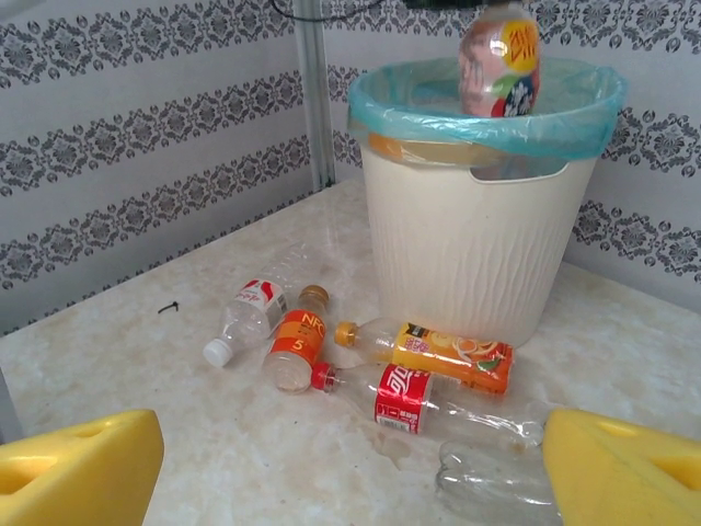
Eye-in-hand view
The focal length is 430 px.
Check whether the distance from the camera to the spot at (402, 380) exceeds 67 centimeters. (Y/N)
N
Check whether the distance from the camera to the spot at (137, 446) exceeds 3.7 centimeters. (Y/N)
Y
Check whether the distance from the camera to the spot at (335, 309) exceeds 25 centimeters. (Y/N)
Y
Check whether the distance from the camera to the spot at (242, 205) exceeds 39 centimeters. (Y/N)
Y
